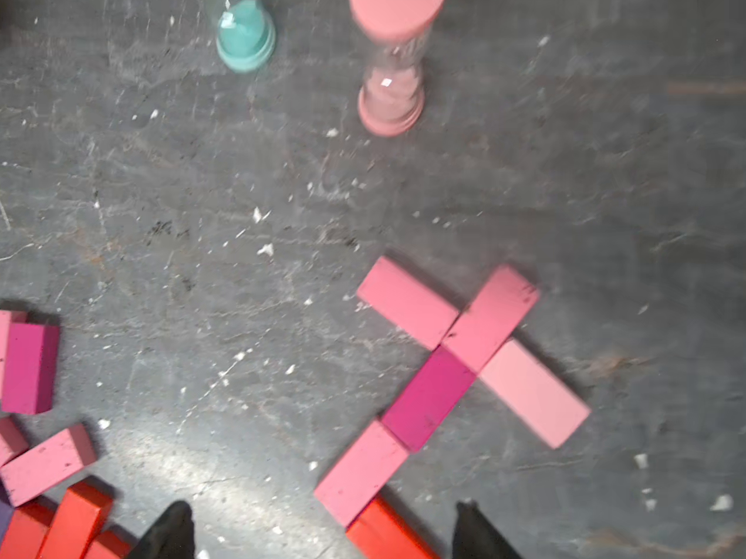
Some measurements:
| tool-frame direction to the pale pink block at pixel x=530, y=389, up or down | down |
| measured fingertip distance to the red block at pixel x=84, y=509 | 25.2 cm |
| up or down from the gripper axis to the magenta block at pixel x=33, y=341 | down |
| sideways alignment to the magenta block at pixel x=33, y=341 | 21.2 cm to the left |
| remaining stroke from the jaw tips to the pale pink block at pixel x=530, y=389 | 12.3 cm |
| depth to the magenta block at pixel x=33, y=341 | 28.2 cm |
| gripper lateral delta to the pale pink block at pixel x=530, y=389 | 11.8 cm to the right |
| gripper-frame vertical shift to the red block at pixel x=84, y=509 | 15.1 cm down |
